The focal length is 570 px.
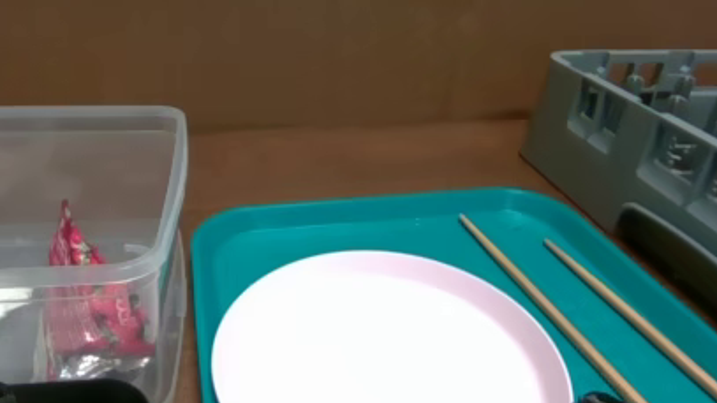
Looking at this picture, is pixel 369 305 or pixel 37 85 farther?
pixel 37 85

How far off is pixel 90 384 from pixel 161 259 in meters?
0.065

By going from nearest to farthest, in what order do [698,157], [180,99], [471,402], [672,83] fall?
[471,402], [698,157], [180,99], [672,83]

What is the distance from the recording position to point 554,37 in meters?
0.650

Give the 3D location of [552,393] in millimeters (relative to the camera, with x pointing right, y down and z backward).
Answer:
(99, 99, -303)

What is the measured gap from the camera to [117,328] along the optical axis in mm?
230

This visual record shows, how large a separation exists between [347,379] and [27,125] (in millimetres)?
252

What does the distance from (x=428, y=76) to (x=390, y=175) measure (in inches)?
5.94

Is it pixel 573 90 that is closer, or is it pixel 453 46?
pixel 573 90

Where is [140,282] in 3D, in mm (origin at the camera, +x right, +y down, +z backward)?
(-87, 32, -220)

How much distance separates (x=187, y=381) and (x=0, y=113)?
0.678ft

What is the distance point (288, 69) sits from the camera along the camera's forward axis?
584 millimetres

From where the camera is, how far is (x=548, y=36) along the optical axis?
64.6 centimetres

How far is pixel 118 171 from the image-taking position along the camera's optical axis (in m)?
0.369

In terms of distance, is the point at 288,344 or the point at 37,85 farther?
the point at 37,85

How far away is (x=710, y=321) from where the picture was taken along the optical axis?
39.6cm

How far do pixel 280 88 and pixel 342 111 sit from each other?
7.3cm

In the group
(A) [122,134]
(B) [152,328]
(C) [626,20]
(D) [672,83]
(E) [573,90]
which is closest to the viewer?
(B) [152,328]

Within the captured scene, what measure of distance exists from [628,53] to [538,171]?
0.146 metres

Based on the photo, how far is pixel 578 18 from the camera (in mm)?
646

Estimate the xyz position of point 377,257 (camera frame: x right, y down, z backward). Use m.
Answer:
(0.012, 0.037, -0.379)

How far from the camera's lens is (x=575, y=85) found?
51.7cm

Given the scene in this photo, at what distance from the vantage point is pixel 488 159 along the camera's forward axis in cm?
58.5
